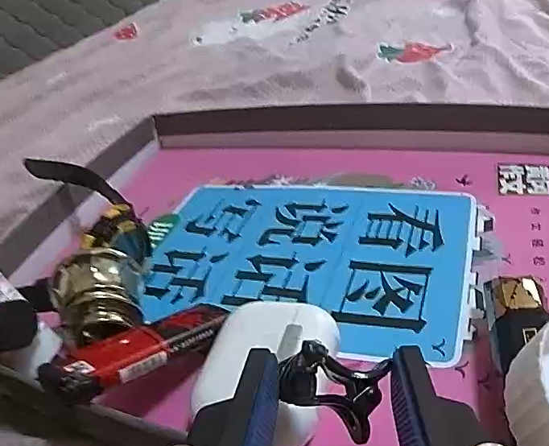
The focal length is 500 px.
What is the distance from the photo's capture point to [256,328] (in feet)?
0.552

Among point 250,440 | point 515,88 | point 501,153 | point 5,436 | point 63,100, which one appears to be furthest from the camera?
point 63,100

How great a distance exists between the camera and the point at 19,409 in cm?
18.7

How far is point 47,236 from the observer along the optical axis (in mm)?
275

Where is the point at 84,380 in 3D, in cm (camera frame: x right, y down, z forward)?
(-6.0, 4.8, 14.0)

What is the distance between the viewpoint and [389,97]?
0.371 m

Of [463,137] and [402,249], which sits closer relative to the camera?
[402,249]

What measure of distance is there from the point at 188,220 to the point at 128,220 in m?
0.063

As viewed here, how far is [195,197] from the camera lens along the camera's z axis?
0.300 m

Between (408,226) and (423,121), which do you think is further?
(423,121)

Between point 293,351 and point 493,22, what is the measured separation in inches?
18.80

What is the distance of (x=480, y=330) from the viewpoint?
171 mm

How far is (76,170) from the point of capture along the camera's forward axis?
267 millimetres

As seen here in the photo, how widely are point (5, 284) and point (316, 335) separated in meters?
0.127

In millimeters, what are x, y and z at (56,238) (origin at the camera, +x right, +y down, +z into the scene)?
(-133, 9, 281)

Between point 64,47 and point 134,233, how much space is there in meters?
0.760

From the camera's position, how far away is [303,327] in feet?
0.542

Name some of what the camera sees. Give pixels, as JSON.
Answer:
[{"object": "small black clip", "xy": [342, 385]}]
